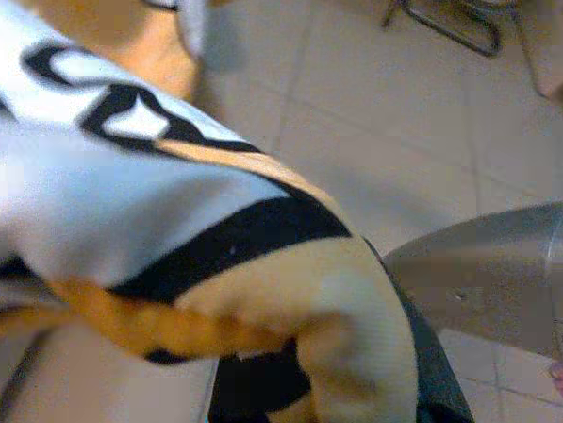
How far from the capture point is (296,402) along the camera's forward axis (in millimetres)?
64

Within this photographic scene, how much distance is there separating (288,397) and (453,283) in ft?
0.89

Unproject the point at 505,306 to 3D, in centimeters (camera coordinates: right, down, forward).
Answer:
(16.0, 6.8, 27.5)

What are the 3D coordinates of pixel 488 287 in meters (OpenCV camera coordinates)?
(0.151, 0.055, 0.279)

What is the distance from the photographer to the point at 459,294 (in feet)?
0.98

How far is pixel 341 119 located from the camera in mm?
940

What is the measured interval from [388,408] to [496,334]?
0.943 ft

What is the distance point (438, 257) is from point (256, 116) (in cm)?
64.2

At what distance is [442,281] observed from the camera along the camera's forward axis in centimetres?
30.9

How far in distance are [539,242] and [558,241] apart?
0.01m

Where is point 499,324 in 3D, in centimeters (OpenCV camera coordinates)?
(16.1, 8.4, 28.4)

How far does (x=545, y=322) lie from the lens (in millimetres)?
255

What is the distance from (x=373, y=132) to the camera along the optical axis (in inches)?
37.44

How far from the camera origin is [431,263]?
315mm

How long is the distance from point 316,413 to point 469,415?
2.5 cm

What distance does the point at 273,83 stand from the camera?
0.93m

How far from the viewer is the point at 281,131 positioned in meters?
0.87
